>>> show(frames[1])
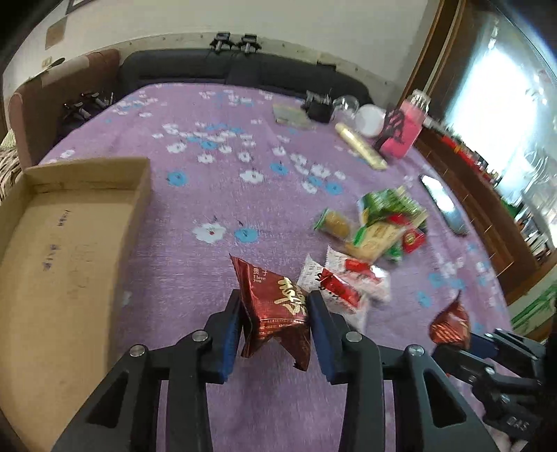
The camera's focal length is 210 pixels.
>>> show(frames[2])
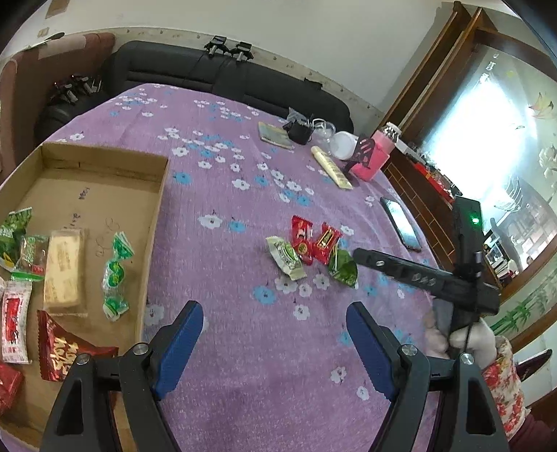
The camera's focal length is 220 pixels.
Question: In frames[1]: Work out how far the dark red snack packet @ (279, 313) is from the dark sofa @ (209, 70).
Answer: 1.437 metres

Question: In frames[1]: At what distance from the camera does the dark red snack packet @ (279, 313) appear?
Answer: 0.096 metres

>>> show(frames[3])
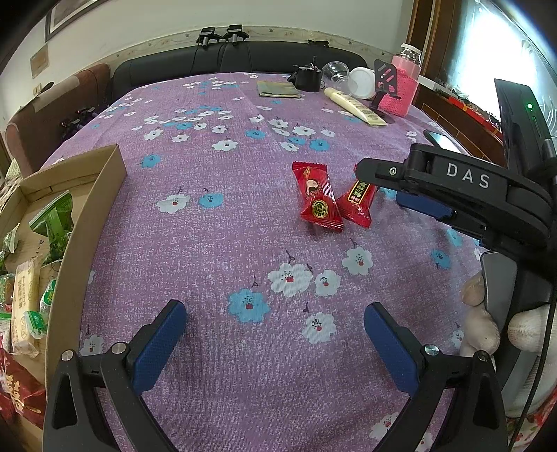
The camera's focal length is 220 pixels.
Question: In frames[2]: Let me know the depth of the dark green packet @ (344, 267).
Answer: 0.262 metres

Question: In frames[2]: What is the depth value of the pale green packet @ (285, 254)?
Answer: 0.245 metres

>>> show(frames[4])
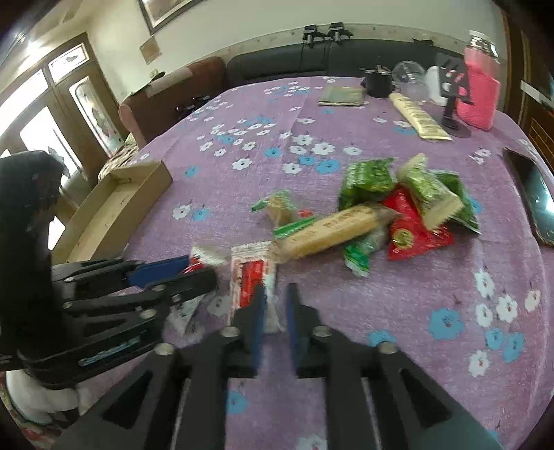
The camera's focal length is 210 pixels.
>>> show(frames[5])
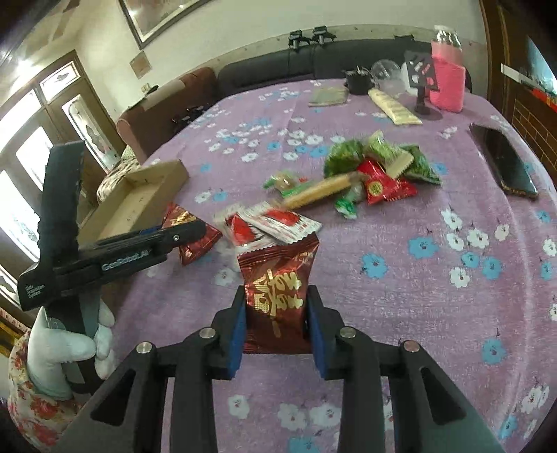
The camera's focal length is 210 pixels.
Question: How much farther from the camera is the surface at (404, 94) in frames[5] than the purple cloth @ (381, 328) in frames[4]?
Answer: 0.224 metres

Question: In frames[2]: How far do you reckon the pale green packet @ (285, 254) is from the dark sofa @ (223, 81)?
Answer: 1.353 metres

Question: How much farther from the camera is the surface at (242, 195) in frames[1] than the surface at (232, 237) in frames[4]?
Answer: 0.031 metres

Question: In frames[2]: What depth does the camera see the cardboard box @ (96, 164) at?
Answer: 0.198 metres

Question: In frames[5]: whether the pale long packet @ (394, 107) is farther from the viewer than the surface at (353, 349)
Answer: Yes

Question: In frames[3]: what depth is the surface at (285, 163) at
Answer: 0.203 metres

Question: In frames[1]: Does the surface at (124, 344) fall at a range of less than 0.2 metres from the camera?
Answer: Yes

